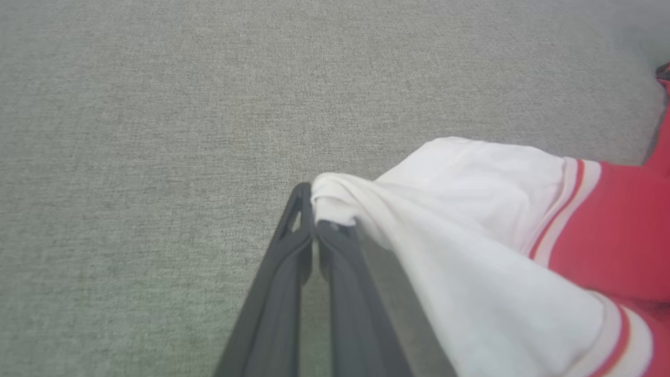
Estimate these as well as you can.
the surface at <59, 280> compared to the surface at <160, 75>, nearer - The surface at <59, 280>
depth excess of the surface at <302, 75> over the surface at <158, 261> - 0.061 metres
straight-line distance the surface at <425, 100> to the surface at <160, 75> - 0.163 metres
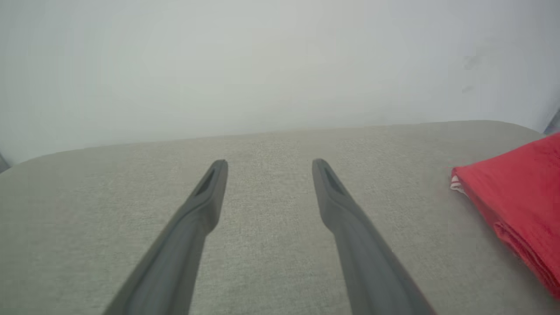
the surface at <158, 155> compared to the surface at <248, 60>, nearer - The surface at <158, 155>
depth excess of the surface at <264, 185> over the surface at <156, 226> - 0.056 metres
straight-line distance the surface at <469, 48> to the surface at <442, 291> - 0.706 metres
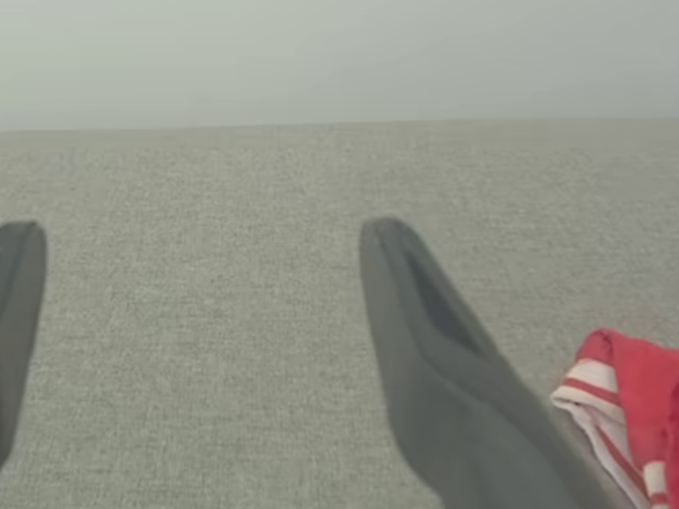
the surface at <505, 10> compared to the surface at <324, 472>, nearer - The surface at <324, 472>
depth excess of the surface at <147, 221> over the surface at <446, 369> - 0.300 metres
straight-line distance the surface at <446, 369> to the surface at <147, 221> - 0.318 metres
